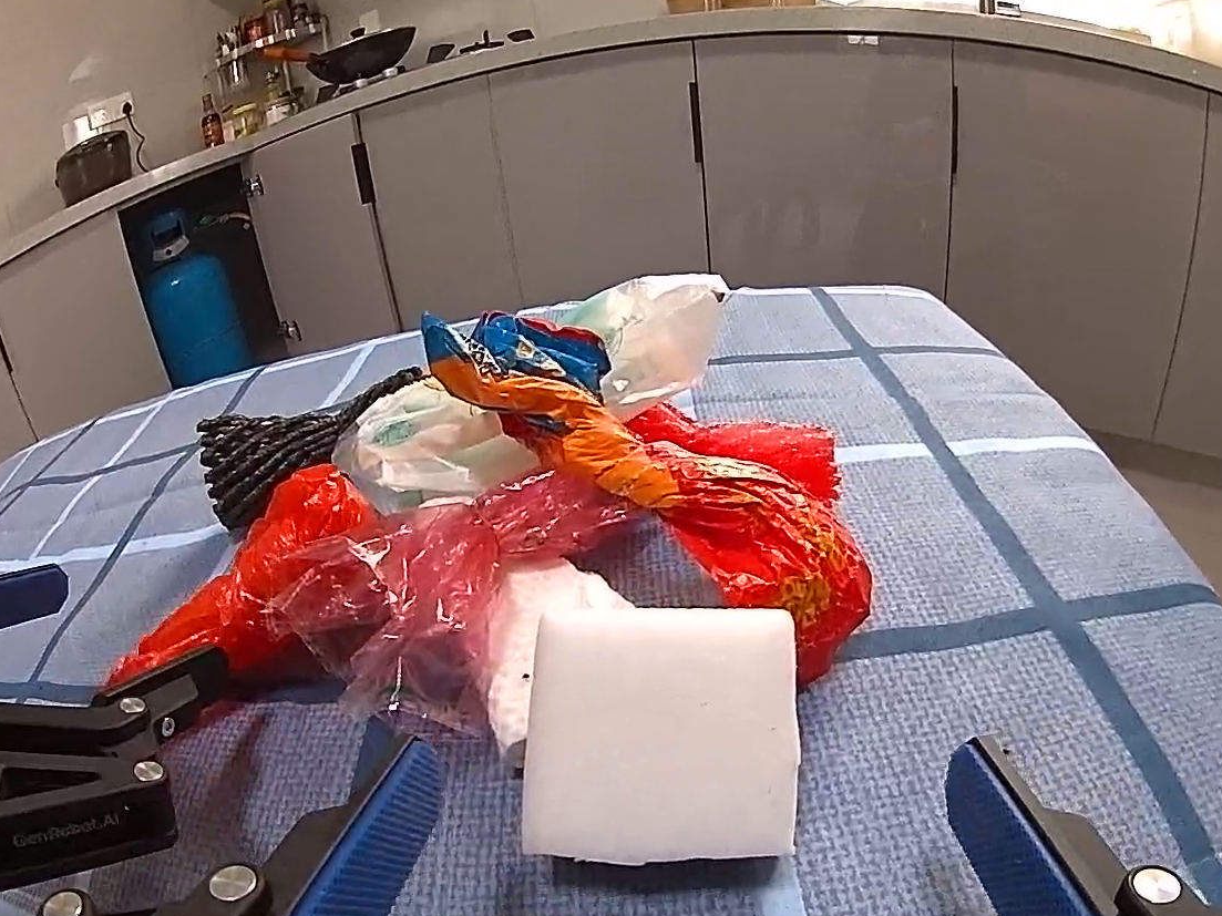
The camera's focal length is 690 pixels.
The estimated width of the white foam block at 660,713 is 56 millimeters.
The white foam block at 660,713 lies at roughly 136 millimeters from the camera.
